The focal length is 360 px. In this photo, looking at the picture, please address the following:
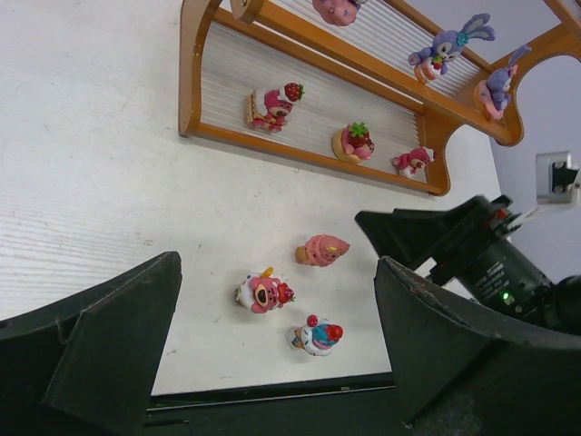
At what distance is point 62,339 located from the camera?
0.073 metres

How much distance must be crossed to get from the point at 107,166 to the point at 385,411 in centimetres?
44.3

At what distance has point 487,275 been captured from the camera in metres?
0.293

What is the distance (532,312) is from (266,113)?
33.2cm

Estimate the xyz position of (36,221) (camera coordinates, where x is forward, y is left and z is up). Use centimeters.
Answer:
(29.5, 21.1, 0.1)

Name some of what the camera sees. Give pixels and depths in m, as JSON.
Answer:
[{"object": "blue-and-red cupcake", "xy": [317, 336], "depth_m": 0.361}]

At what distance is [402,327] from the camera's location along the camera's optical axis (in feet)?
0.369

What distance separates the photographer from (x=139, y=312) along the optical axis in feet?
0.358

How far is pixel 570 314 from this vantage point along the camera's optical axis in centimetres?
24.2

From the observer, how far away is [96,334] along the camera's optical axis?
85 millimetres

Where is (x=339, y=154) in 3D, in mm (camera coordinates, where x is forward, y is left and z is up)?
(531, -76, 100)

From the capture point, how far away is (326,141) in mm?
534

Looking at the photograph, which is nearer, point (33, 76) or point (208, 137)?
point (33, 76)

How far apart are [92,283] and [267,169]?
0.781 ft

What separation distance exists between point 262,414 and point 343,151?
35.7 cm

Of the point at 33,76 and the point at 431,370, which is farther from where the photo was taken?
the point at 33,76

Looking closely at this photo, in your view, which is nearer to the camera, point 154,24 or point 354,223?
point 154,24

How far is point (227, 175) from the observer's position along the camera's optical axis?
1.370ft
